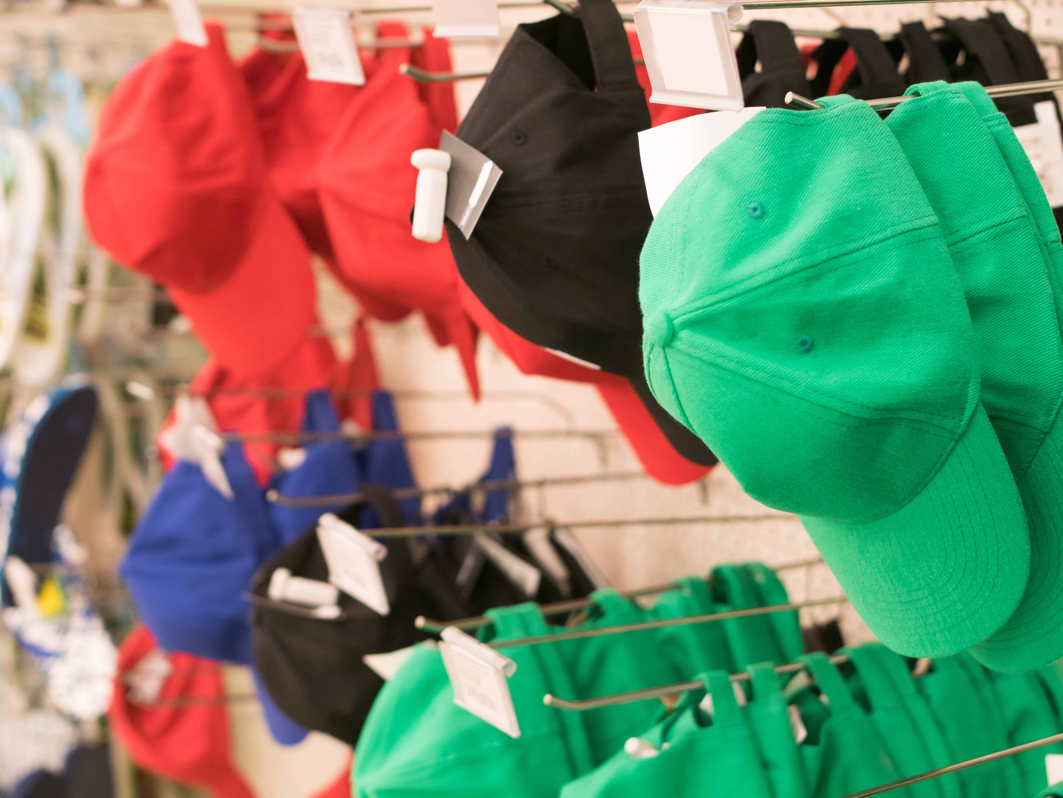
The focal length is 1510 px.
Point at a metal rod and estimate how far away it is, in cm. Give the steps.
Location: (562, 524)
Opposite edges: (360, 532), (795, 516)
Apparent span = √((795 − 360)² + (532 − 516)²) = 435 px
Actual span ≈ 26.5 cm
Distance from the camera = focal length × actual span / apparent span = 1510 × 26.5 / 435 = 92.0 cm
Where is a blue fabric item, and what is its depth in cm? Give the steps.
Location: (201, 560)
Opposite edges: (189, 651), (229, 442)
Apparent span = √((229 − 189)² + (651 − 442)²) = 213 px
Actual span ≈ 16.4 cm
Distance from the camera = focal length × actual span / apparent span = 1510 × 16.4 / 213 = 116.3 cm
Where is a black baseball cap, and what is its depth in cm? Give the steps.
Location: (355, 633)
Opposite edges: (279, 707), (416, 539)
Apparent span = √((416 − 279)² + (707 − 539)²) = 217 px
Actual span ≈ 14.3 cm
Distance from the camera = focal length × actual span / apparent span = 1510 × 14.3 / 217 = 99.5 cm
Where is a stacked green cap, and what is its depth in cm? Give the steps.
Location: (838, 368)
Opposite edges: (731, 135), (968, 646)
Apparent span = √((968 − 731)² + (646 − 135)²) = 563 px
Actual span ≈ 22.6 cm
Distance from the camera = focal length × actual span / apparent span = 1510 × 22.6 / 563 = 60.6 cm
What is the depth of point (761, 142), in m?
0.607
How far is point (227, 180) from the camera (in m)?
1.006
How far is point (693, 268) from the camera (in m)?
0.606
